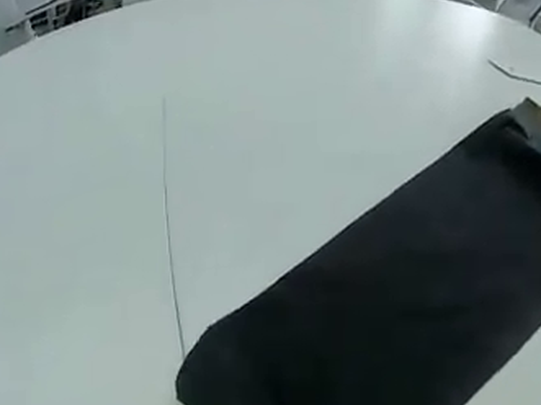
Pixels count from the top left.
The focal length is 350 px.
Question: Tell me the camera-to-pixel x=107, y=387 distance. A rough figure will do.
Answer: 12 cm

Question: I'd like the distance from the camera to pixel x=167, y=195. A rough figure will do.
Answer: 20 cm

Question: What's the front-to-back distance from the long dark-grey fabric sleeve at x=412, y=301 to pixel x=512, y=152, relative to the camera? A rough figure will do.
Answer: 8 cm

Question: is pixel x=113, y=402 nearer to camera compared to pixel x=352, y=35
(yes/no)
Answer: yes

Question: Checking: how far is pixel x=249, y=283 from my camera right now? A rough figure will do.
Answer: 15 cm

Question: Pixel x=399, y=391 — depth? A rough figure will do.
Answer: 11 cm

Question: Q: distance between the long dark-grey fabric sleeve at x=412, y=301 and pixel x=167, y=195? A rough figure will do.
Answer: 14 cm

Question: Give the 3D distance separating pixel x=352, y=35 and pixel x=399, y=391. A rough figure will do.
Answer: 44 cm

